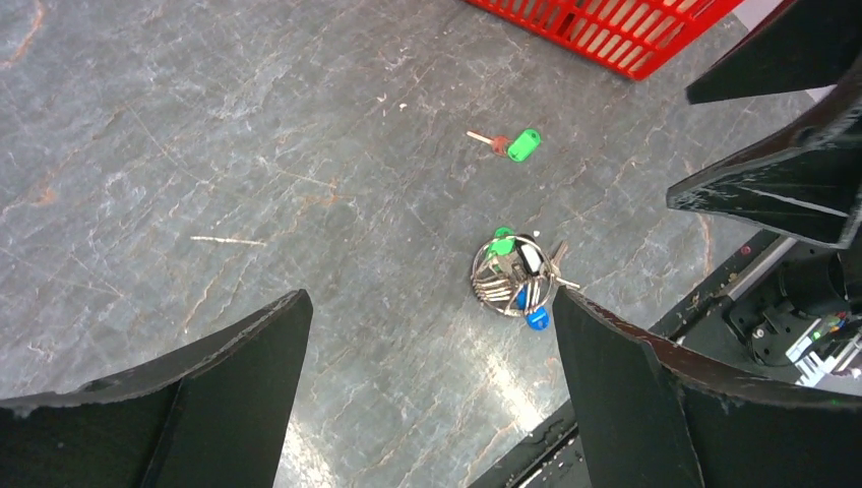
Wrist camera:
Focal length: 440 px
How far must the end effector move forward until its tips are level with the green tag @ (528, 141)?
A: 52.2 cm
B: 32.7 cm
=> B
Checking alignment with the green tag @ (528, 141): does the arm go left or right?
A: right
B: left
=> A
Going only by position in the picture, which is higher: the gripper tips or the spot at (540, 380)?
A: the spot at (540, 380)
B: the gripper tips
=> B
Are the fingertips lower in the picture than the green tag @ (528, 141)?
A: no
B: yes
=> B
